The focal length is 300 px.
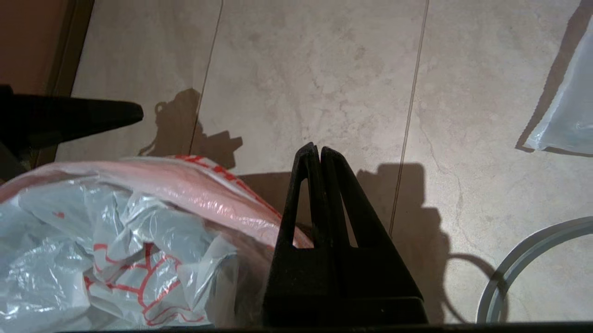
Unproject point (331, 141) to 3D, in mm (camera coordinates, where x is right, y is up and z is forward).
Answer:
(39, 30, 381)

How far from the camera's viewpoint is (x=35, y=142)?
20.4 cm

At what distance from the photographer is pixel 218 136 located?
44.0 cm

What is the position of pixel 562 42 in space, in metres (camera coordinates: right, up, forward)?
(0.273, 0.128, 0.312)

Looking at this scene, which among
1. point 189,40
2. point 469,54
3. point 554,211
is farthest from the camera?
point 189,40

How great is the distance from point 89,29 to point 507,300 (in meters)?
0.803

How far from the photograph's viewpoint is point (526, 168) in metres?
0.306

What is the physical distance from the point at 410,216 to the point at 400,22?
0.776 feet

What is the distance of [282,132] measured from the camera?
40.4 cm

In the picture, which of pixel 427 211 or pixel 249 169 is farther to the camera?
pixel 249 169

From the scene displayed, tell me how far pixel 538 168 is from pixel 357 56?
234mm

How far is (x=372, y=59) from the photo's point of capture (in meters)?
0.376

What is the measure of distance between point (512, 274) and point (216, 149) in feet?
1.265

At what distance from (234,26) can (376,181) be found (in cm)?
31.7

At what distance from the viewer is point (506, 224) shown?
305 mm

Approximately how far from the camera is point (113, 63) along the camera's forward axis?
56.1 centimetres

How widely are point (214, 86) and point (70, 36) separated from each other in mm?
346

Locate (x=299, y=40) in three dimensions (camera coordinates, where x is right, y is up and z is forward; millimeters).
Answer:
(0, 173, 415)

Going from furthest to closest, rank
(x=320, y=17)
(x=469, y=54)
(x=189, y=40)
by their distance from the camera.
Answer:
(x=189, y=40)
(x=320, y=17)
(x=469, y=54)

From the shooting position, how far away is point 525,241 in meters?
0.298

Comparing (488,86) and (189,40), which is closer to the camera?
(488,86)

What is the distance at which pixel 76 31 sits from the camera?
571 millimetres

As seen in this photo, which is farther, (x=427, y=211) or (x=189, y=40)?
(x=189, y=40)
